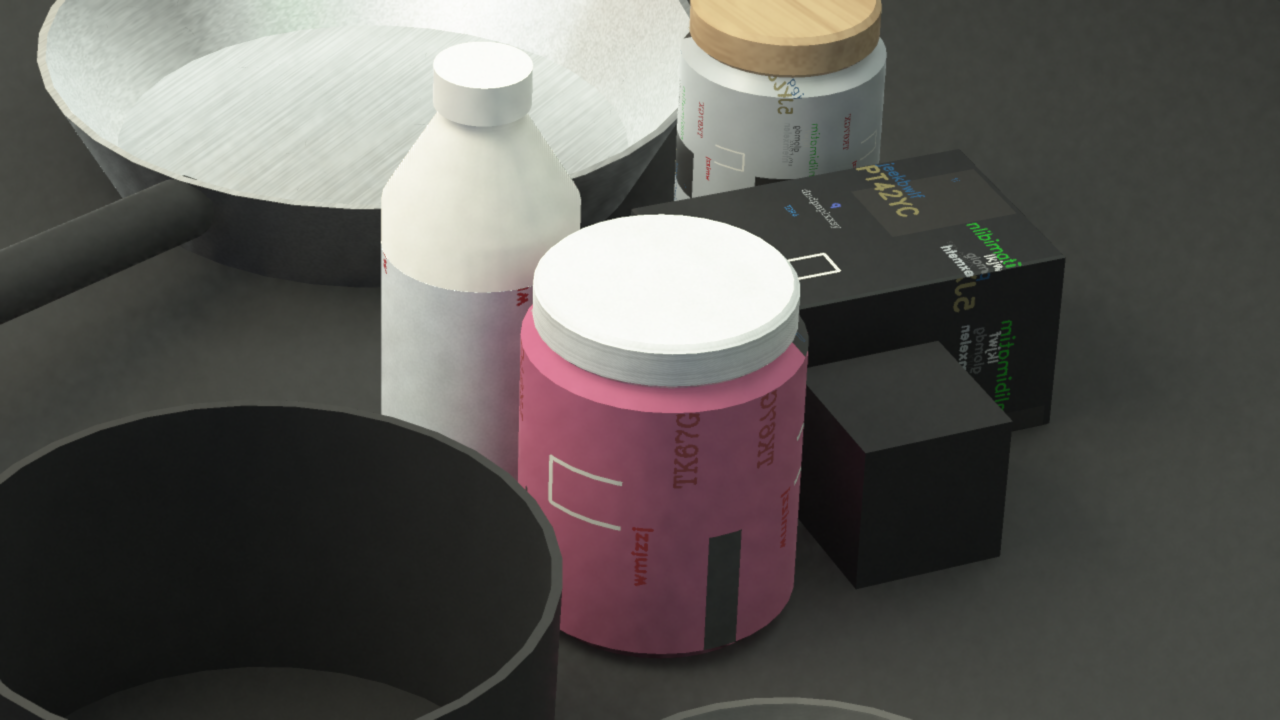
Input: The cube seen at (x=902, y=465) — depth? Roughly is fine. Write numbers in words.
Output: four feet
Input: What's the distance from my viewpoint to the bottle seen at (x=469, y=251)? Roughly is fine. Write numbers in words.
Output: four feet
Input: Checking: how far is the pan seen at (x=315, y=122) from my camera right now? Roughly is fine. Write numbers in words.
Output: five feet
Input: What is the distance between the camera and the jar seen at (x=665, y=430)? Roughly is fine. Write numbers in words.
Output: four feet
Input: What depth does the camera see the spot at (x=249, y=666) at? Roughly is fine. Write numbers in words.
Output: four feet
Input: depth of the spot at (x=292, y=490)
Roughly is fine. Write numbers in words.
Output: four feet
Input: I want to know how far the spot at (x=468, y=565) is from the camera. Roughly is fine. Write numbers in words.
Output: four feet
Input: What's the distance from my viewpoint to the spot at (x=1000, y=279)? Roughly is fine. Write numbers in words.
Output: four feet
